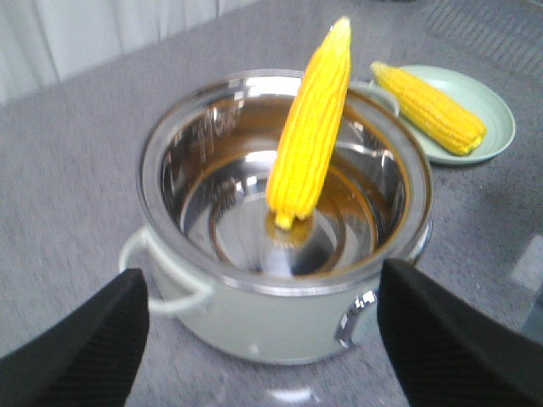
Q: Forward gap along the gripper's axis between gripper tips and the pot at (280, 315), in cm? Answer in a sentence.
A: The approach depth from the fingertips to the pot at (280, 315) is about 13.1 centimetres.
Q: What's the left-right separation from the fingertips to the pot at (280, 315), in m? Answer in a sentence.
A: The arm's lateral step to align the jaws with the pot at (280, 315) is 0.016 metres to the right.
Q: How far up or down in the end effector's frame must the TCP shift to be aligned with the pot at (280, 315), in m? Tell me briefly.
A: Shift 0.114 metres down.
